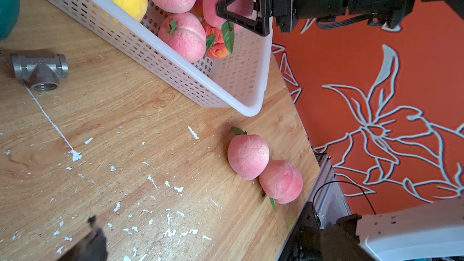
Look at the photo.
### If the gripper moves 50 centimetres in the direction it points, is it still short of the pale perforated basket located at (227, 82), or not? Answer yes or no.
no

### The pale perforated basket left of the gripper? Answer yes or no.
no

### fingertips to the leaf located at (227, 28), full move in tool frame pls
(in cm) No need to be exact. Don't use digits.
right by three centimetres, up by six centimetres and forward by twenty-eight centimetres

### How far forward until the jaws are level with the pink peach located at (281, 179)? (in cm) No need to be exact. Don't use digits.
twenty-four centimetres

